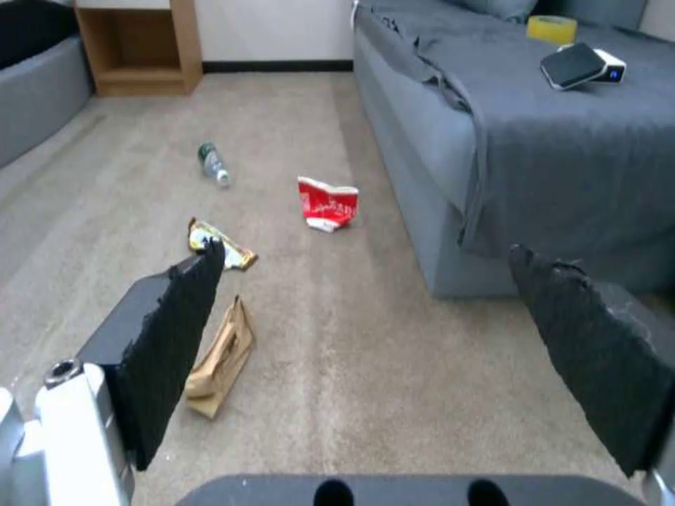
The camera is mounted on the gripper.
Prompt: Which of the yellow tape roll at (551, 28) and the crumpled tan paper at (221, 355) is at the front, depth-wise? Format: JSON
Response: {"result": "crumpled tan paper"}

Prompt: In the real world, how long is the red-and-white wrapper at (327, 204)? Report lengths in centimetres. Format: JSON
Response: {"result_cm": 15.6}

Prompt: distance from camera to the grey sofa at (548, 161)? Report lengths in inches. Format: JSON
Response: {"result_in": 20.4}

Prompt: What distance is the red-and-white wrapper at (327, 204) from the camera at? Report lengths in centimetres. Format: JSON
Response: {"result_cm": 87.2}

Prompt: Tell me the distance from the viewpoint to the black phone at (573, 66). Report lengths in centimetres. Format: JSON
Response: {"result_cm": 63.7}

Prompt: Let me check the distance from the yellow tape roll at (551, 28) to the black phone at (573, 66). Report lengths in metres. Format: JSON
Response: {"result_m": 0.325}

